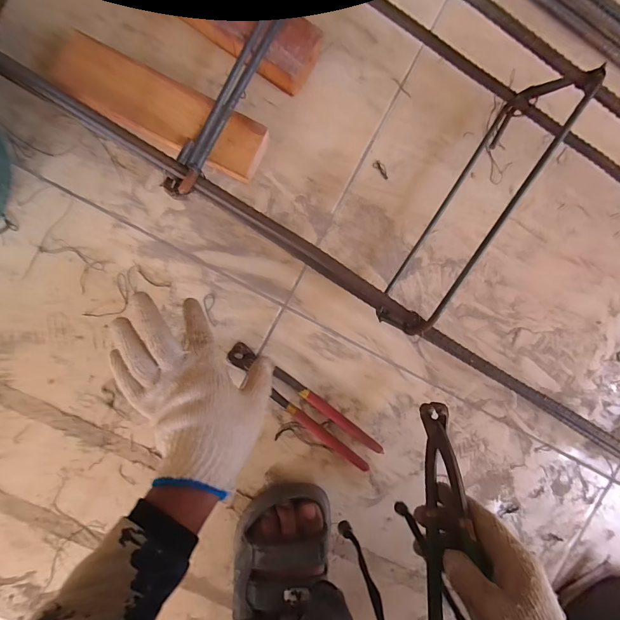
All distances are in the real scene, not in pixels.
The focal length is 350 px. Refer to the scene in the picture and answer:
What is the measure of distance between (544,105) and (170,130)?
46.0 centimetres

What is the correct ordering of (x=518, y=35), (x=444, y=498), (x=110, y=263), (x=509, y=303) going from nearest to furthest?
1. (x=518, y=35)
2. (x=444, y=498)
3. (x=110, y=263)
4. (x=509, y=303)

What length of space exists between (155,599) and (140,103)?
455 millimetres

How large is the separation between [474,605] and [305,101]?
52.9 cm

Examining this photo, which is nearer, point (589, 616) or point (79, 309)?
point (79, 309)

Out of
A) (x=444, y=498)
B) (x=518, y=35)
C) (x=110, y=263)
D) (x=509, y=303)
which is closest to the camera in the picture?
(x=518, y=35)

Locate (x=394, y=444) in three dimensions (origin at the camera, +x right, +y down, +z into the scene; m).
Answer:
(0.110, 0.176, 0.461)

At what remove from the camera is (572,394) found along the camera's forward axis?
1.550ft

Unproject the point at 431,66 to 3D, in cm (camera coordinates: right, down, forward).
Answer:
(14.7, -29.4, 42.7)

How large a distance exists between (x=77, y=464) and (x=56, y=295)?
207mm

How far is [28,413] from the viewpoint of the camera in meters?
0.424

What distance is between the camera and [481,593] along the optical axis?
0.292 metres

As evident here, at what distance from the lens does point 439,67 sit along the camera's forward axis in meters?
0.429

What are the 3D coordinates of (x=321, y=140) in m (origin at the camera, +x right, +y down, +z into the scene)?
(0.014, -0.206, 0.430)

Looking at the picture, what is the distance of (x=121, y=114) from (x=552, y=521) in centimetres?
73.7

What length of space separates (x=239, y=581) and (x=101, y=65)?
58.8 centimetres

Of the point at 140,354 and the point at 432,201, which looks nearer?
the point at 140,354

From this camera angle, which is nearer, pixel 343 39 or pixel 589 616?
pixel 343 39

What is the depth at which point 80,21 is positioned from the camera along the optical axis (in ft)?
1.296

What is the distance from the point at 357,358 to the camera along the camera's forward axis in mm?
444

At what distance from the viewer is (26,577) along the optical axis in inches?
16.96

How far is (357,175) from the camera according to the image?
0.432 meters

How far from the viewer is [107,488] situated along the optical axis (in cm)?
43.9
